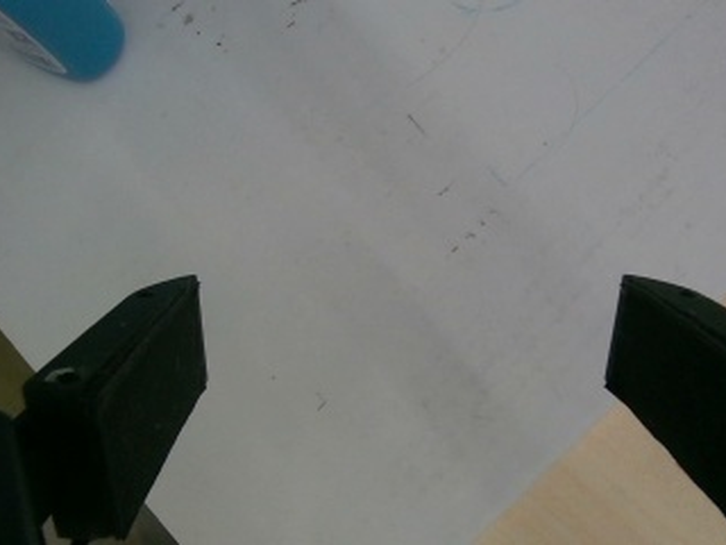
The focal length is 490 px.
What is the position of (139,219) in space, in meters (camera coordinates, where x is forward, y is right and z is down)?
(0.262, -0.119, -0.029)

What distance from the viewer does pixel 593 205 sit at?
0.268m

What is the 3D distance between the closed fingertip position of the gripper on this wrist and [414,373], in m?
0.153

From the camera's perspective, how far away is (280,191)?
0.265m

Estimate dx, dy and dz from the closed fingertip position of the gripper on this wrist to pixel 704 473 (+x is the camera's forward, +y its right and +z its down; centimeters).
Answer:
(-3.8, 4.4, 2.4)

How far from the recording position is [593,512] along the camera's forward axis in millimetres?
259

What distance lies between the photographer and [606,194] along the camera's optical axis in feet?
0.882

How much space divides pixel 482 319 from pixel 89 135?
23.4 cm

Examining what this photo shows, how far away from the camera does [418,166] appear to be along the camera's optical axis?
0.268 meters

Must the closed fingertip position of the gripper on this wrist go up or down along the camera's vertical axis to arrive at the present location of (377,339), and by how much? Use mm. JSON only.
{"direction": "down", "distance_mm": 29}

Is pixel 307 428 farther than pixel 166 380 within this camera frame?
Yes

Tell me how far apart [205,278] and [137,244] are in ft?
0.135

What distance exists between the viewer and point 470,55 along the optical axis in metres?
0.274

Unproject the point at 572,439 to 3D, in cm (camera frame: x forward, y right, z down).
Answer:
(25.6, 10.9, 8.7)

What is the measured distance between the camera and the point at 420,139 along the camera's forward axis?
26.9 cm

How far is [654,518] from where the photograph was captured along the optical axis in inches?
10.21

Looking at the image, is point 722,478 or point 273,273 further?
point 273,273

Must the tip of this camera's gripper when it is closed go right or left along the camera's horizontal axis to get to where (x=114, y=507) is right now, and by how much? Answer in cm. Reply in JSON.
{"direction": "left", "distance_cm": 4.1}

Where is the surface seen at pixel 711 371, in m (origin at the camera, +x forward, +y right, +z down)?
(0.072, 0.051, 0.014)

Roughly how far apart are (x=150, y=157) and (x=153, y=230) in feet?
0.131

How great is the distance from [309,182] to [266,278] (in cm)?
5.6

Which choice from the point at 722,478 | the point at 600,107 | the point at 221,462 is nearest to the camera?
the point at 722,478

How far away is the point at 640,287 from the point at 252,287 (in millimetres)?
203

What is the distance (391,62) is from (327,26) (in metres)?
0.041

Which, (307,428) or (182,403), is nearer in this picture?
(182,403)

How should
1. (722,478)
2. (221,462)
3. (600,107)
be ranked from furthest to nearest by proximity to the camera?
(600,107), (221,462), (722,478)

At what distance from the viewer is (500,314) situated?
261 millimetres
